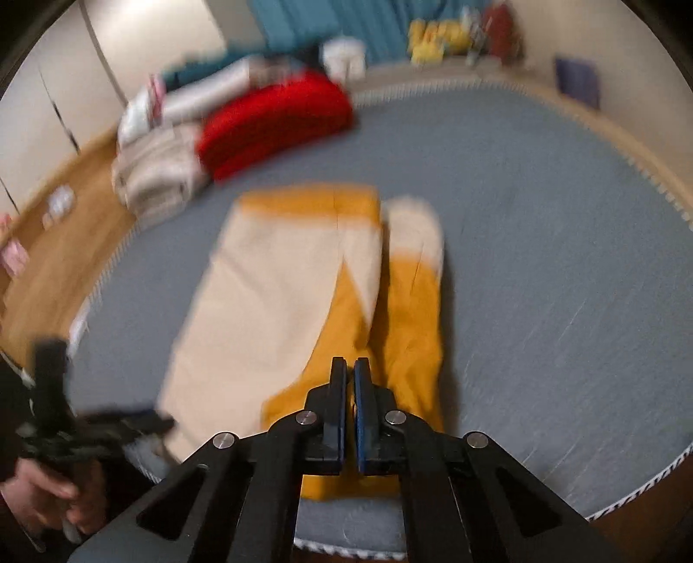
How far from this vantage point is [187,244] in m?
0.657

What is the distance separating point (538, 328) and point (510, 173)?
0.337 metres

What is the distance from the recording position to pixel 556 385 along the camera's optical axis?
7.47 inches

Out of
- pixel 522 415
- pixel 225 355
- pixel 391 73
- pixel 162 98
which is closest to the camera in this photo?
pixel 522 415

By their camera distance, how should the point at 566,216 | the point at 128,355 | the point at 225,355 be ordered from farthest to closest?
the point at 128,355
the point at 566,216
the point at 225,355

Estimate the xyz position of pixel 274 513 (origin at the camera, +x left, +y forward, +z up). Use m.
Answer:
(0.016, 0.042, -0.048)

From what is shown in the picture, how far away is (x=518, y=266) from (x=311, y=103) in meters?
0.737

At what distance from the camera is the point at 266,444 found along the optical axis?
0.218 feet

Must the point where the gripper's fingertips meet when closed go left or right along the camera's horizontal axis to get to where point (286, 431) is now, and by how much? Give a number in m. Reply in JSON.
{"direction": "left", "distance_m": 0.020}

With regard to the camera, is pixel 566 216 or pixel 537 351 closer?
pixel 537 351

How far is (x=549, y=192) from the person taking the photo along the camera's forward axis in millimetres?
346

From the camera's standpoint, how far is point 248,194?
0.719 m

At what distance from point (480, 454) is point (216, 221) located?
77.5 cm

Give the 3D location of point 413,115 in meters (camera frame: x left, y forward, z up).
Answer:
(-0.224, 0.754, 0.607)

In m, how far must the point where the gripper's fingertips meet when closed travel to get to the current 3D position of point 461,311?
0.197

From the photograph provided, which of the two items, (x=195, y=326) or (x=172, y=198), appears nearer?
(x=195, y=326)

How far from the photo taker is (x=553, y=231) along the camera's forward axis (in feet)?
0.975

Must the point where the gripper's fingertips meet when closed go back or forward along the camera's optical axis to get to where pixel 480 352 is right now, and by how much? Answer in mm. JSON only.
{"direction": "forward", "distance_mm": 115}

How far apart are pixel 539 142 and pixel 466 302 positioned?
536 mm

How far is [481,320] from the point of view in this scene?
264mm

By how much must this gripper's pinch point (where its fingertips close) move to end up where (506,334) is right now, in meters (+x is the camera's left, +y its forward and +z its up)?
(-0.164, 0.115, -0.007)

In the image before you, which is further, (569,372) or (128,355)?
(128,355)

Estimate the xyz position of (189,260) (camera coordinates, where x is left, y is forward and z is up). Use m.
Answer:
(0.400, 0.589, 0.082)

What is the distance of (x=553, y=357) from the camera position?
207mm

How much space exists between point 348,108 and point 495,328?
78.4 cm

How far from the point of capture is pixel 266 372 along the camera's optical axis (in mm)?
216

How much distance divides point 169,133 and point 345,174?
2.667 feet
